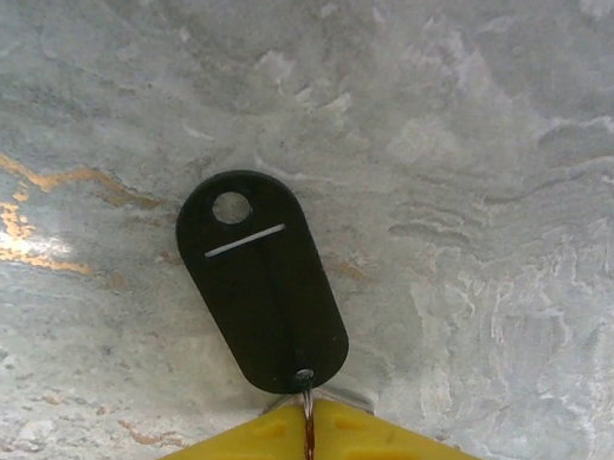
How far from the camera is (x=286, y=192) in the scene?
0.253ft

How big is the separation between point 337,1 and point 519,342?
0.083 meters

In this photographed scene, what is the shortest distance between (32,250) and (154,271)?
19 millimetres

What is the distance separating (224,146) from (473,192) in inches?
1.81

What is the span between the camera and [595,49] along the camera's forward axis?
7.8cm

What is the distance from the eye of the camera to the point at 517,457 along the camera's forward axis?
0.125 meters

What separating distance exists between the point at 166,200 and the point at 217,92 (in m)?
0.019

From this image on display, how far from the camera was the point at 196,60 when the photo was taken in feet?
0.221

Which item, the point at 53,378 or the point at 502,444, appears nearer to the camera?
the point at 53,378

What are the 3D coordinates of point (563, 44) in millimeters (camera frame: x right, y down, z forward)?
(42, -31, 77)

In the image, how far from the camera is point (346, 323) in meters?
0.093

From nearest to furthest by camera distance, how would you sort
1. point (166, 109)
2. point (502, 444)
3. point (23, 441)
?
point (166, 109), point (23, 441), point (502, 444)

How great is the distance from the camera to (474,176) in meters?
0.084

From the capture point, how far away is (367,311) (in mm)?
93

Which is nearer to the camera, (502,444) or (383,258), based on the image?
(383,258)

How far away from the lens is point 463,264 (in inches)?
3.63

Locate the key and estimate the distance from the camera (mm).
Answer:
(262, 279), 82 mm

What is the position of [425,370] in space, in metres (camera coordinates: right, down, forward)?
(0.027, 0.032, 0.103)
